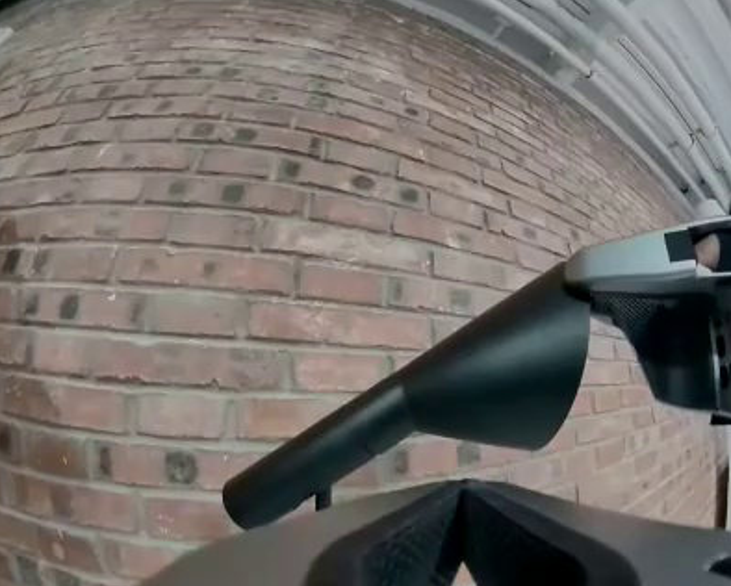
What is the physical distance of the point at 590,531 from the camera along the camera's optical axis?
0.129ft

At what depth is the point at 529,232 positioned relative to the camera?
1.704 ft

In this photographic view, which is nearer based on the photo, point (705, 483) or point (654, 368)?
point (654, 368)

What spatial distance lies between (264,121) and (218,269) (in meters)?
0.273

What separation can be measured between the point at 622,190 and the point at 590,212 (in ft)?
1.335

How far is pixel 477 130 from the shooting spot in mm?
603

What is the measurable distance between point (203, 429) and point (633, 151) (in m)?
2.049

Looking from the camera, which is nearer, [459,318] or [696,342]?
[696,342]

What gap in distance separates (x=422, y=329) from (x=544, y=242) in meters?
0.367

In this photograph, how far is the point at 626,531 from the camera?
0.111ft

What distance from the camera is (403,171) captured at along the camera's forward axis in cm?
49.0

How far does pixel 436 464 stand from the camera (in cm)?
31.7

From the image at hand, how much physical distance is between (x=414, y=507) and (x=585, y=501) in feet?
1.808

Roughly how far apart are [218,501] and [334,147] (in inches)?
20.47

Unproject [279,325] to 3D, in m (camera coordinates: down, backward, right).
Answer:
(0.037, -0.353, -0.106)

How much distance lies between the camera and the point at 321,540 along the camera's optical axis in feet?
0.193

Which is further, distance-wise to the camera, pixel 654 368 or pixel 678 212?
pixel 678 212

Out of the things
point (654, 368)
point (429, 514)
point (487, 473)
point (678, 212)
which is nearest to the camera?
point (429, 514)

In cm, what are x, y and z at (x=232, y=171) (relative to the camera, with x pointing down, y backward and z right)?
(-17.9, -41.8, -19.9)

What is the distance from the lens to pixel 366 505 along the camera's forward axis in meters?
0.077

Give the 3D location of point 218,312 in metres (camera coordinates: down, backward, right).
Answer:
(0.019, -0.344, -0.178)

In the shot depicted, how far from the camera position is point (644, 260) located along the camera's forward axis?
94mm

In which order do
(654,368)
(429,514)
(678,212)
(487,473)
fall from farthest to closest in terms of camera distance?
1. (678,212)
2. (487,473)
3. (654,368)
4. (429,514)
